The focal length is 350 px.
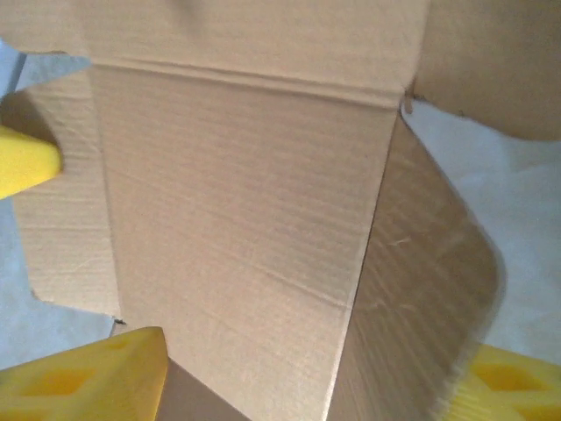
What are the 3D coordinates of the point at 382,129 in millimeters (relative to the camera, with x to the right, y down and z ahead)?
(26, -22, 89)

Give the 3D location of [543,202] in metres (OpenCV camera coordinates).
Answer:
(0.124, -0.006, 0.161)

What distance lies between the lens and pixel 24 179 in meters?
0.16

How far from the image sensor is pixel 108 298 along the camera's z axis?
0.20 metres

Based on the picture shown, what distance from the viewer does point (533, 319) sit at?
0.16 m

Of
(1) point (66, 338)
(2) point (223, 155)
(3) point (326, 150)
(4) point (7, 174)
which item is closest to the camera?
(3) point (326, 150)

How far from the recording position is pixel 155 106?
0.14m

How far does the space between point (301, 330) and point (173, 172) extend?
8.0 cm

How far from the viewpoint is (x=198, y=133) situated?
12.7 cm

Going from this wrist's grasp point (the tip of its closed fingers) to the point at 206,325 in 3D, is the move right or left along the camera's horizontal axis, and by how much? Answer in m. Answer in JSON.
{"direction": "left", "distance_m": 0.035}

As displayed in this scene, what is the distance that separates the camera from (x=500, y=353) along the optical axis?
7.3 cm

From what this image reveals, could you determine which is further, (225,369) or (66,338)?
(66,338)

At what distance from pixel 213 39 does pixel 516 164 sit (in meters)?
0.15

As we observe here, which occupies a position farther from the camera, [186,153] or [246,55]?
[186,153]

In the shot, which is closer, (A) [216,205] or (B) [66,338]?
(A) [216,205]

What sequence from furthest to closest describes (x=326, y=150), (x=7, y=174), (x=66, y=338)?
1. (x=66, y=338)
2. (x=7, y=174)
3. (x=326, y=150)

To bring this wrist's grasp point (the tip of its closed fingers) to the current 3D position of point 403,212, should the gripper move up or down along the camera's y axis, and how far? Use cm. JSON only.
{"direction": "up", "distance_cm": 3.6}

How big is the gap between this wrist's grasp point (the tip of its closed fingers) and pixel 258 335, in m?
0.05

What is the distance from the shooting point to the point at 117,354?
74 mm

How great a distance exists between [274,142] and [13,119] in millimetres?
149

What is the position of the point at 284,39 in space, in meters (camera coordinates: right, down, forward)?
(0.001, -0.049, 0.096)

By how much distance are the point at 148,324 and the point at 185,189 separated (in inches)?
3.61

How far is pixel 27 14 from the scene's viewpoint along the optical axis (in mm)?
153

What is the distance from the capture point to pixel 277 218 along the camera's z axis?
118mm

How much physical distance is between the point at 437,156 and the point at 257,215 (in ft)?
0.39

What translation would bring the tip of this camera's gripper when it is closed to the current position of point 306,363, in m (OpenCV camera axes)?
(0.009, 0.020, 0.035)
